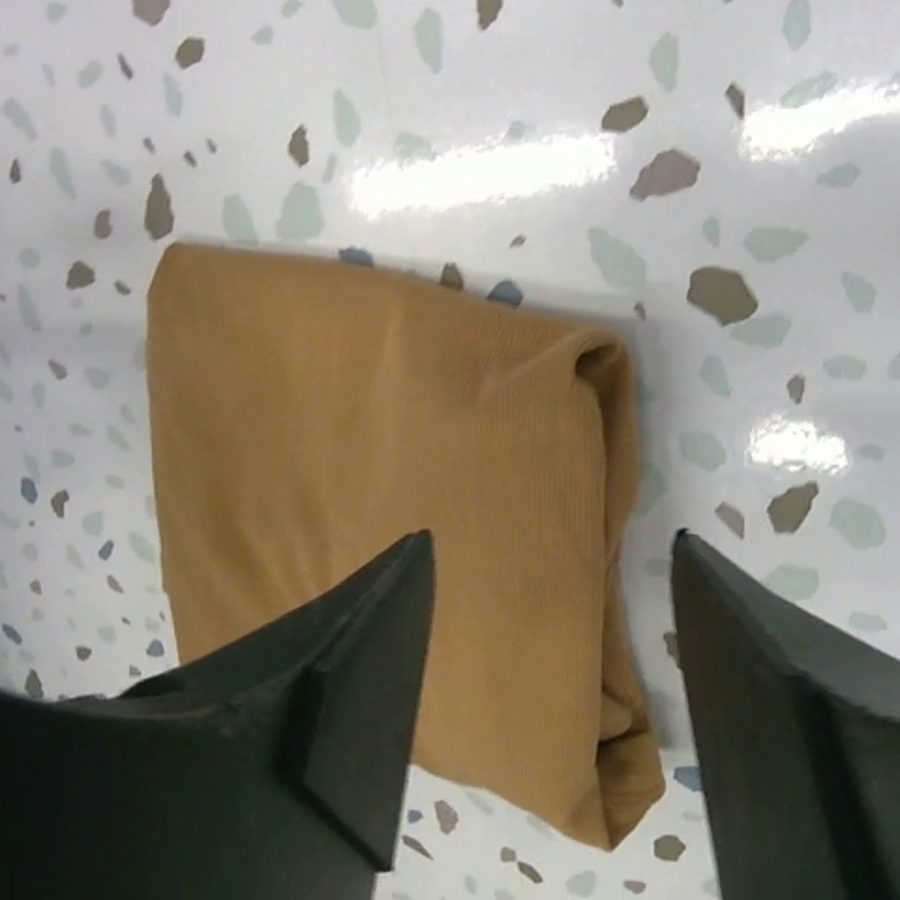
<question>How far are the pincers' tips from the tan cloth at (344,407)?
[A] 27.3 centimeters
[B] 14.1 centimeters
[C] 3.8 centimeters
[D] 7.3 centimeters</question>
<answer>B</answer>
